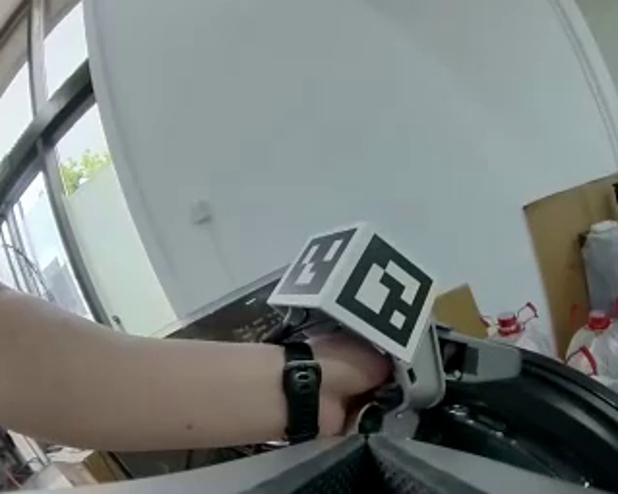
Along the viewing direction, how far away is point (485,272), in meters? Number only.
1.127
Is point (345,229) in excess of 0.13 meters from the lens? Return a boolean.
true
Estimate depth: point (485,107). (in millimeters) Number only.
1070
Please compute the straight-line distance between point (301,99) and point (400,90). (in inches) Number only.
16.4
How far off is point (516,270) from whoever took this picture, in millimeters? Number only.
1091
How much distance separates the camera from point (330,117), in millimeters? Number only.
1225
